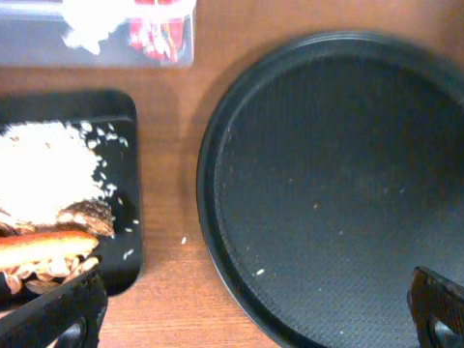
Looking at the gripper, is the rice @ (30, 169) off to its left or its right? left
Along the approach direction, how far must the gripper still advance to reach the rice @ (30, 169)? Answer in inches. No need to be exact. 8 inches
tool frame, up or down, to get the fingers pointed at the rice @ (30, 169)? down
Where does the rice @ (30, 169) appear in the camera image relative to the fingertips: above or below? above
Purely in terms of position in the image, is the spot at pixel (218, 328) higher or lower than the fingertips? lower
